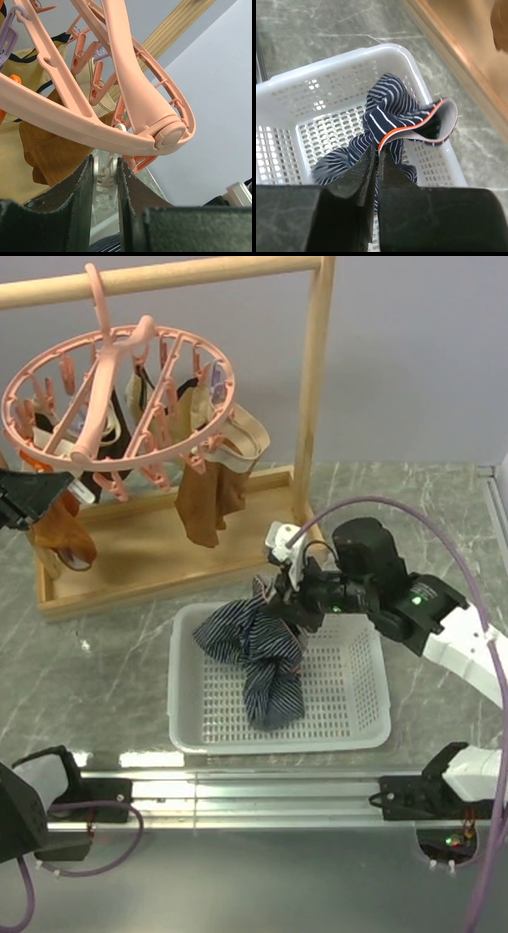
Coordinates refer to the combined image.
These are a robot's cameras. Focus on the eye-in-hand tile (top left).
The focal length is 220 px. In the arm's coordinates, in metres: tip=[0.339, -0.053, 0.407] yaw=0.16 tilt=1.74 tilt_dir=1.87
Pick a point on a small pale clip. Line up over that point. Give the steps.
Small pale clip: pixel (104, 171)
Going straight down, the gripper lands at: (106, 162)
Error right in the image ≈ 0.001 m
Error up in the image ≈ -0.006 m
Image right, in the arm's axes = (cos(yaw), sin(yaw)) = (cos(0.16), sin(0.16)) = (0.987, 0.159)
Image up, in the arm's axes = (-sin(yaw), cos(yaw)) = (-0.159, 0.987)
Move = error right × image right + error up × image up = 0.001 × (0.987, 0.159) + (-0.006) × (-0.159, 0.987) = (0.002, -0.006) m
New position = tip + move = (0.339, -0.053) + (0.002, -0.006) = (0.341, -0.059) m
Length of the move = √(0.002² + (-0.006)²) = 0.006 m
Already lined up (within 0.02 m)? 0.006 < 0.02, so yes
